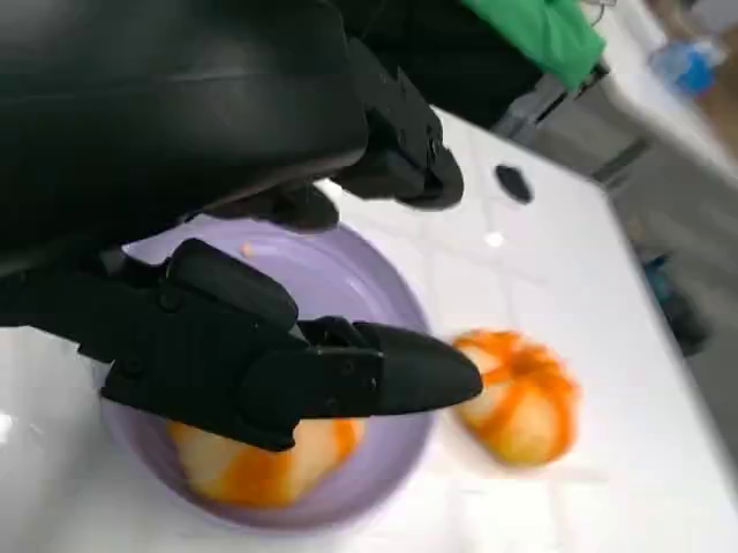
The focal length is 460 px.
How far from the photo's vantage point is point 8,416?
0.642 ft

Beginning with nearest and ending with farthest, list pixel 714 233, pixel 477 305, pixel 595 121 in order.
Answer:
pixel 477 305 → pixel 595 121 → pixel 714 233

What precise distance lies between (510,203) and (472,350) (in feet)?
0.758

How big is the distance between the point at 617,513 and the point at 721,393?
69.61 inches

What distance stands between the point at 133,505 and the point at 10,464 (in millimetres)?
52

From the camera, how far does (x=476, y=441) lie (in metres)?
0.306

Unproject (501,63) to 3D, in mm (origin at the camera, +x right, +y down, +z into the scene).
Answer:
(179, -307, 643)

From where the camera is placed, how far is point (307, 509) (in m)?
0.218

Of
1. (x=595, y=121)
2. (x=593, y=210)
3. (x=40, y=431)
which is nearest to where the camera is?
(x=40, y=431)

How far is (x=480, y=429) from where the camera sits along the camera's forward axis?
298mm

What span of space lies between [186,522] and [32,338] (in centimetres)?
11.4

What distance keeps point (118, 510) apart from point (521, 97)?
27.76 inches

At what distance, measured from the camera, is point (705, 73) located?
77.6 centimetres

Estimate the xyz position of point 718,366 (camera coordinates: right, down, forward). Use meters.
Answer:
(1.353, 0.351, 1.766)

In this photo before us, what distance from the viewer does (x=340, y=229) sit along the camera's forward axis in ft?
1.020

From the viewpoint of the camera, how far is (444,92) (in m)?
0.670

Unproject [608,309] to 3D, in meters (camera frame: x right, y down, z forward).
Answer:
(0.243, 0.032, 0.471)

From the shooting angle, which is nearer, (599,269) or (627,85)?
(599,269)

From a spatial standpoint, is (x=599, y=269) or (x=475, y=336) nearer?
(x=475, y=336)

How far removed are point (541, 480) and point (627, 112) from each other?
60.7cm

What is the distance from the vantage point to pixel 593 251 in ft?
1.705

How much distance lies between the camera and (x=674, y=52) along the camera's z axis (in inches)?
31.68
